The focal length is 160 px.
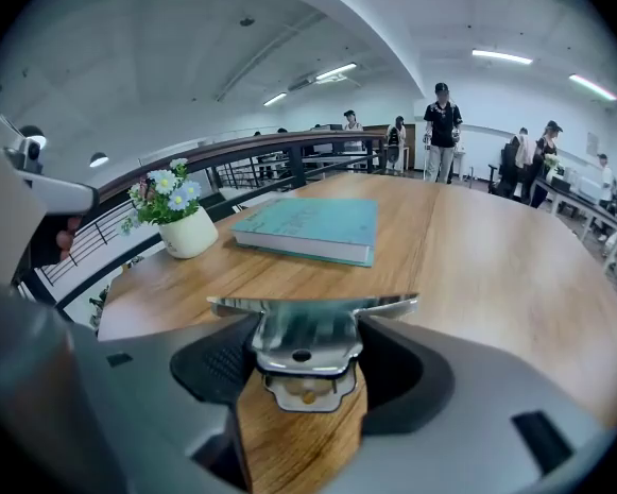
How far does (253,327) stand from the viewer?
97 mm

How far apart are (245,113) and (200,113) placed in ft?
4.853

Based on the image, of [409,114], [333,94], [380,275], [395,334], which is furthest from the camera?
[333,94]

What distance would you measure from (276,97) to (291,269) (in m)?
6.285

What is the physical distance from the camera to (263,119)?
171.75 inches

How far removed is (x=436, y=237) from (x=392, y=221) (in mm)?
91

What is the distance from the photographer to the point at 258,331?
96mm

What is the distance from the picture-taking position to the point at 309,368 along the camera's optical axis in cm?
7.3

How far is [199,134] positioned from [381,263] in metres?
5.941

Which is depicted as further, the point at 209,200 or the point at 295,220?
the point at 209,200

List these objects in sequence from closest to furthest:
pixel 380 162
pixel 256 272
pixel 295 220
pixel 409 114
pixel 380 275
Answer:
pixel 380 275, pixel 256 272, pixel 295 220, pixel 380 162, pixel 409 114

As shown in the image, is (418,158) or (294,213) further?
(418,158)

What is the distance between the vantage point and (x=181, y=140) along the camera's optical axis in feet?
11.105

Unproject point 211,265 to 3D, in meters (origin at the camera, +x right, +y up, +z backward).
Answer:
(-0.166, -0.032, -0.250)

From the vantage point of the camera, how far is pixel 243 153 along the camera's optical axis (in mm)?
546

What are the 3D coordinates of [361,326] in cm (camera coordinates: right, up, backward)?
(3.5, -5.3, -9.7)

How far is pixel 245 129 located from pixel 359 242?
19.680 ft

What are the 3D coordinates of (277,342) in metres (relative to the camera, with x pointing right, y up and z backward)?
(-0.019, -0.058, -0.088)

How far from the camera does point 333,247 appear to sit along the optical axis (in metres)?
0.206

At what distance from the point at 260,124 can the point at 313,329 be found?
20.308 ft

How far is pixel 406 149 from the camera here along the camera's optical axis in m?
3.521

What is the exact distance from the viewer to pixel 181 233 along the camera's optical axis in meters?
0.247

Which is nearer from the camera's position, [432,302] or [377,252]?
[432,302]
